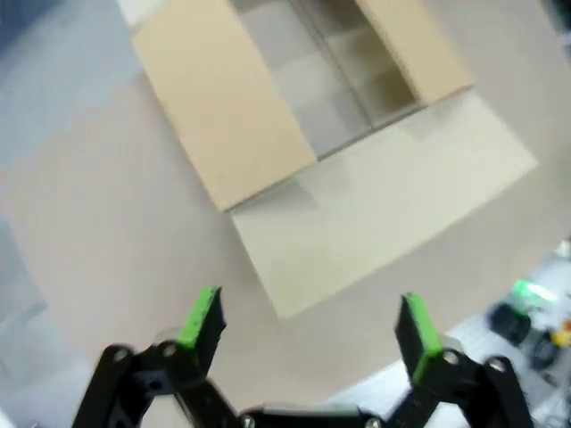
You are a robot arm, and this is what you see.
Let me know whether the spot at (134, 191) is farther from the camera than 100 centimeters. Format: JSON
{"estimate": false}
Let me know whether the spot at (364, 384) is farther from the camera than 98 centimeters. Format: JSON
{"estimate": false}
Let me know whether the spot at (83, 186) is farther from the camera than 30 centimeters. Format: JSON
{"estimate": true}
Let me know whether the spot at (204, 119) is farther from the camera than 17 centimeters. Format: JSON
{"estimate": true}
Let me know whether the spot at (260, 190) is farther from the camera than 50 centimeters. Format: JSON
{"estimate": false}
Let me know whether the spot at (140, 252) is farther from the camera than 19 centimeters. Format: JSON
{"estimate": true}
